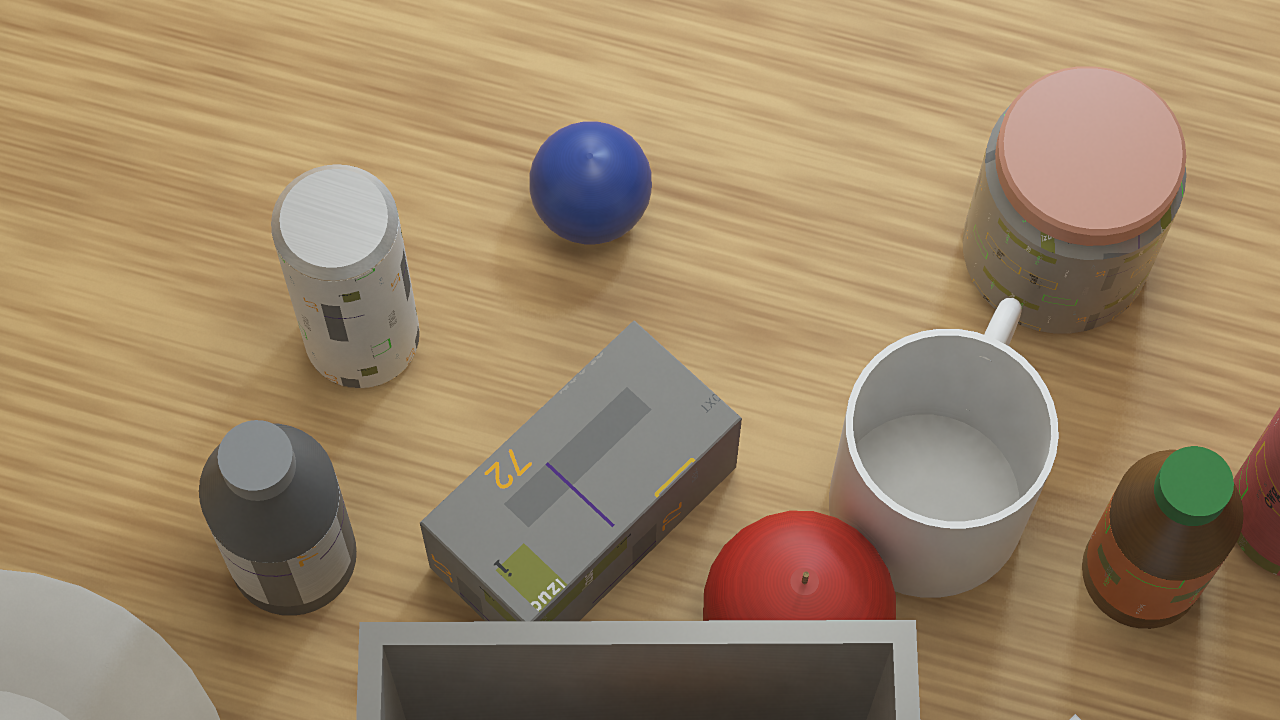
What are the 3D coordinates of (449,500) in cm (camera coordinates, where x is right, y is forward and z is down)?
(-8.1, 115.2, 6.0)

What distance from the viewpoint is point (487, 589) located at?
1141mm

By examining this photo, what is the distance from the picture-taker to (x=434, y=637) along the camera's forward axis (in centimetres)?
97.1

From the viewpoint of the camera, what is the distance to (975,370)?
117.4 centimetres

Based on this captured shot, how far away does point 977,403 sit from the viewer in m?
1.21

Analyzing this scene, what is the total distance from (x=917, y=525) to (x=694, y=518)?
135mm

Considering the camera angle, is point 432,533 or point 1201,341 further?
point 1201,341

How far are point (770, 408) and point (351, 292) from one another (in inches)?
8.46

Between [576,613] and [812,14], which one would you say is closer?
[576,613]

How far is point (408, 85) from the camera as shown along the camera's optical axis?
1298mm

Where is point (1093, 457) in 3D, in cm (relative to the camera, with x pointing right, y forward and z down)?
(20.6, 123.1, 4.4)

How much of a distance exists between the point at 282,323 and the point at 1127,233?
38.7 centimetres

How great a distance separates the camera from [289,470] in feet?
3.57

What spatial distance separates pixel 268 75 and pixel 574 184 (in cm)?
17.8

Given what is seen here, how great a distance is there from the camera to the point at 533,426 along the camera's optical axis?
116.4cm

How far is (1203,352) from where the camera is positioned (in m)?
1.25
